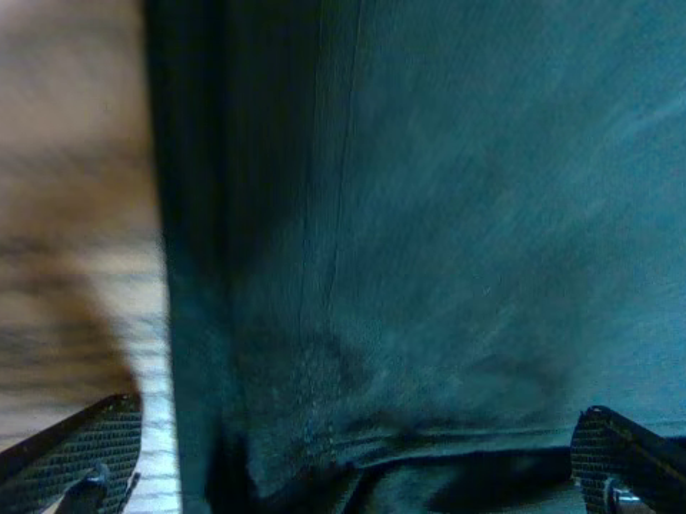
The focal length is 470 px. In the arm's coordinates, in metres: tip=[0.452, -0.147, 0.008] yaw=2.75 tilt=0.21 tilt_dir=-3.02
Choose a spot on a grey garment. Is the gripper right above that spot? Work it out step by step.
Grey garment: at (522, 177)
Going straight down, the gripper lands at: (345, 383)
Error right in the picture ≈ 0.037 m
Error up in the picture ≈ 0.048 m
Picture right, in the arm's axes = (cos(yaw), sin(yaw)) = (cos(2.75), sin(2.75)) = (-0.924, 0.382)
Picture up, in the arm's axes = (-sin(yaw), cos(yaw)) = (-0.382, -0.924)
Move = error right * picture right + error up * picture up = 0.037 * (-0.924, 0.382) + 0.048 * (-0.382, -0.924) = (-0.053, -0.030) m
New position = tip + move = (0.452, -0.147) + (-0.053, -0.030) = (0.399, -0.177) m
Distance to move = sqrt((-0.053)^2 + (-0.030)^2) = 0.061 m
Lined up (within 0.02 m)? 0.061 >= 0.02, so no
